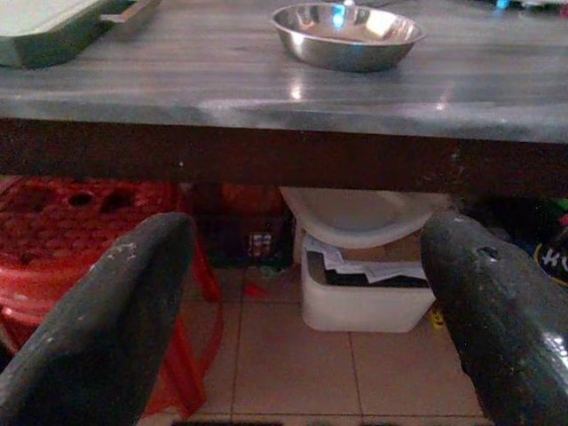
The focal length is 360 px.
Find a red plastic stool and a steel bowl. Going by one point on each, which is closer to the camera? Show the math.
Red plastic stool: pixel (59, 224), depth ≈ 47.7 cm
Steel bowl: pixel (324, 48), depth ≈ 28.5 cm
Depths: 28.5 < 47.7
Closer to the camera: steel bowl
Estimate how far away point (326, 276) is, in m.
0.743
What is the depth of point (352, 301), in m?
0.782
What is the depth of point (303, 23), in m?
0.349
